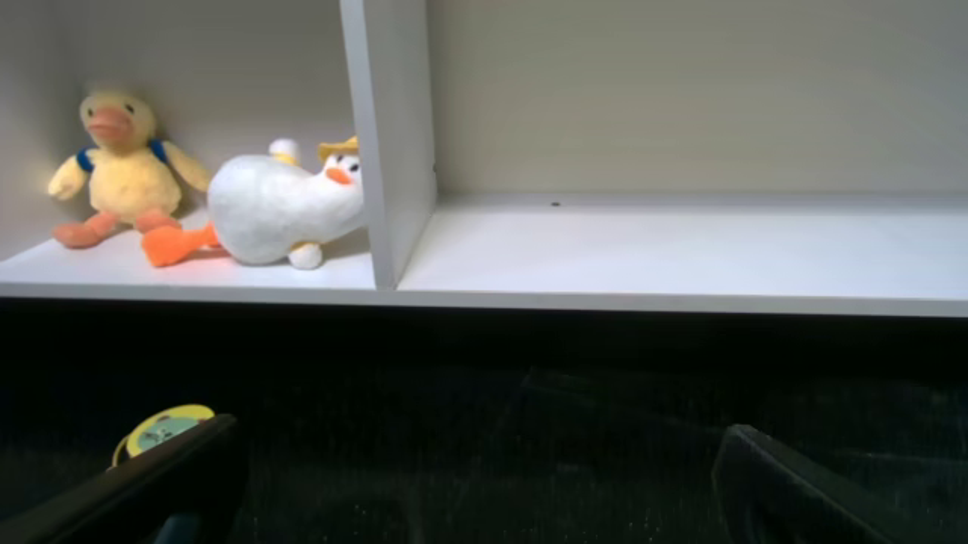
Which way to the white plush goose at (280, 204) from the tool tip, left or right? left
From the TCP, which is closer: the divider at (384, 144) or the yellow plush duck at (112, 166)? the divider
Suppose you drive the end effector forward by 10 cm. Would you still come up short of the white plush goose at (280, 204)? yes
